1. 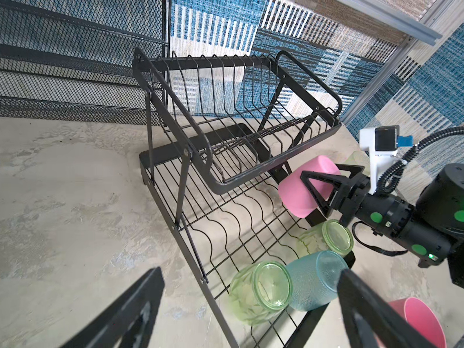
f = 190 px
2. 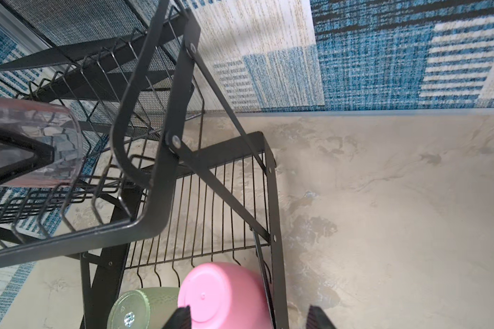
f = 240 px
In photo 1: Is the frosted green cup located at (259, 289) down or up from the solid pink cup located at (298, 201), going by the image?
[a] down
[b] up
[a] down
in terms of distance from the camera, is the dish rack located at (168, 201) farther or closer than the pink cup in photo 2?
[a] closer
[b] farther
[a] closer
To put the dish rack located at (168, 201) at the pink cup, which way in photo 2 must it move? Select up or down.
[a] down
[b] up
[a] down
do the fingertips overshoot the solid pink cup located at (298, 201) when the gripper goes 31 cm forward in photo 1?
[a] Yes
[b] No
[a] Yes
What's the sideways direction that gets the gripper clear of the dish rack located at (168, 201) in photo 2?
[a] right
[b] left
[a] right
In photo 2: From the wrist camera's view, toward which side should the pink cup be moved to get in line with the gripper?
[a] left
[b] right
[b] right
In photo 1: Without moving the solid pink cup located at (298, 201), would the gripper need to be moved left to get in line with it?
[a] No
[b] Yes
[a] No
